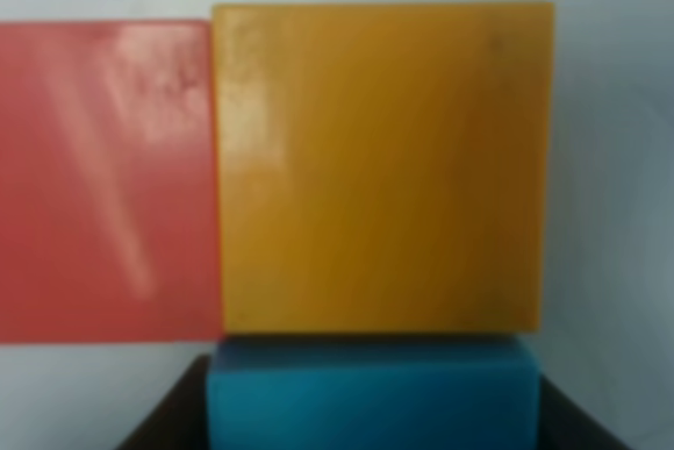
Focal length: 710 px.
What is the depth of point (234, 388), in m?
0.09
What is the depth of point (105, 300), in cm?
9.6
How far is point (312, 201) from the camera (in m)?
0.09
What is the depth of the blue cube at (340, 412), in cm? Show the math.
True size ≈ 4.4 cm
Edge pixels: (207, 412), (537, 412)
Size in pixels = 537 − 207 = 330 px
Distance from the camera = focal length × true size ÷ size in pixels = 710 × 4.4 ÷ 330 = 9.5 cm
